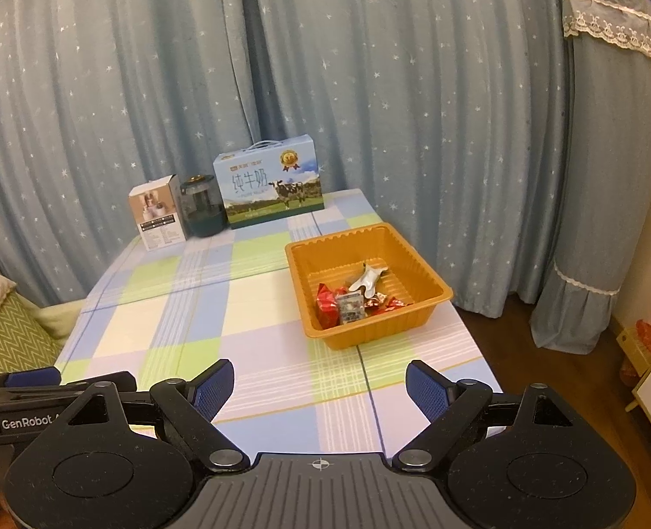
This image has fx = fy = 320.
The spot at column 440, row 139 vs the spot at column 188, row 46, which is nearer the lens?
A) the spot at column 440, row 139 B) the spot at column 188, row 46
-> B)
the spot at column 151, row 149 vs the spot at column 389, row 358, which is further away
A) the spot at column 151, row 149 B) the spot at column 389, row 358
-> A)
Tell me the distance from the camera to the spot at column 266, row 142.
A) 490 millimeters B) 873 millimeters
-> B)
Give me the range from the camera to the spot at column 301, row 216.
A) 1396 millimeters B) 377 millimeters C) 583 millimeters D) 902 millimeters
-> D)
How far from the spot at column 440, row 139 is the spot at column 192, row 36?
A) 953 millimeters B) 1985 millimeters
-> A)
